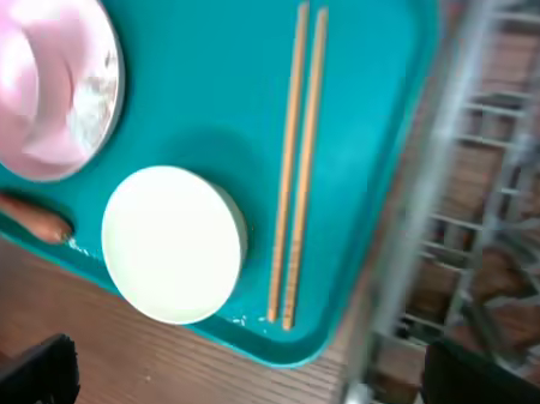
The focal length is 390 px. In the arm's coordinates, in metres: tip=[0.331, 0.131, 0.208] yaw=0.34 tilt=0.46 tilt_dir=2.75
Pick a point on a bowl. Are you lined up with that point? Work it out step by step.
Bowl: pixel (173, 217)
Going straight down, the gripper lands at: (348, 228)
Error right in the picture ~ -0.123 m
Error up in the picture ~ 0.007 m
Picture right, in the arm's axes = (cos(yaw), sin(yaw)) = (cos(0.34), sin(0.34)) = (0.943, 0.333)
Picture up, in the arm's axes = (-sin(yaw), cos(yaw)) = (-0.333, 0.943)
Move = error right * picture right + error up * picture up = -0.123 * (0.943, 0.333) + 0.007 * (-0.333, 0.943) = (-0.118, -0.034) m
New position = tip + move = (0.331, 0.131) + (-0.118, -0.034) = (0.213, 0.097) m
Length of the move = sqrt((-0.118)**2 + (-0.034)**2) = 0.123 m
Lined up (within 0.02 m)? 0.123 >= 0.02, so no
